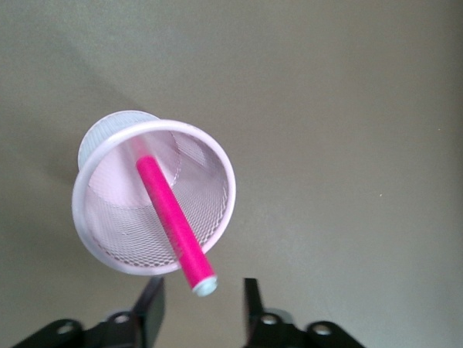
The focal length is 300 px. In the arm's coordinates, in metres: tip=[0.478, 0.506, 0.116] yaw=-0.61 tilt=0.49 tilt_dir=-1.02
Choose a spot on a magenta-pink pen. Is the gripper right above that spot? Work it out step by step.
Magenta-pink pen: pixel (174, 224)
Going straight down, the gripper lands at: (152, 217)
Error right in the image ≈ -0.010 m (as if seen from straight overhead; perspective puts the point's pixel right of the landing spot)
Error up in the image ≈ 0.038 m (as if seen from straight overhead; perspective puts the point's pixel below the landing spot)
Image right, in the arm's axes = (cos(yaw), sin(yaw)) = (cos(-0.61), sin(-0.61)) = (0.820, -0.573)
Image up, in the arm's axes = (-sin(yaw), cos(yaw)) = (0.573, 0.820)
Move = error right · image right + error up · image up = -0.010 · (0.820, -0.573) + 0.038 · (0.573, 0.820) = (0.014, 0.037) m
New position = tip + move = (0.478, 0.506) + (0.014, 0.037) = (0.492, 0.543) m
Length of the move = √(0.014² + 0.037²) = 0.040 m
Lined up (within 0.02 m)? 0.040 ≥ 0.02, so no
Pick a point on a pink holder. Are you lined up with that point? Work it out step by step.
Pink holder: pixel (150, 193)
Going straight down, the gripper lands at: (152, 217)
Error right in the image ≈ -0.015 m
Error up in the image ≈ 0.048 m
Image right, in the arm's axes = (cos(yaw), sin(yaw)) = (cos(-0.61), sin(-0.61)) = (0.820, -0.573)
Image up, in the arm's axes = (-sin(yaw), cos(yaw)) = (0.573, 0.820)
Move = error right · image right + error up · image up = -0.015 · (0.820, -0.573) + 0.048 · (0.573, 0.820) = (0.015, 0.048) m
New position = tip + move = (0.478, 0.506) + (0.015, 0.048) = (0.493, 0.554) m
Length of the move = √(0.015² + 0.048²) = 0.050 m
Lined up (within 0.02 m)? 0.050 ≥ 0.02, so no
